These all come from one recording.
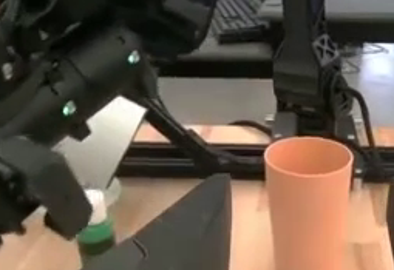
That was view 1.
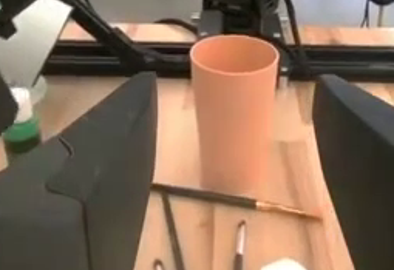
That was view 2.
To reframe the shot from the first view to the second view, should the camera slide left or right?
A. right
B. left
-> A
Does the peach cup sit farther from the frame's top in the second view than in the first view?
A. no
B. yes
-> A
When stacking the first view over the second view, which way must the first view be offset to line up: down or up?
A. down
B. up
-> B
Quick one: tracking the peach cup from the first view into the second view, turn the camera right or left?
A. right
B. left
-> B
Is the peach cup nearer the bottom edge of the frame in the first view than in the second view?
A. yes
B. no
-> A
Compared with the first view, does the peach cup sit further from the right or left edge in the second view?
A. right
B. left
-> A
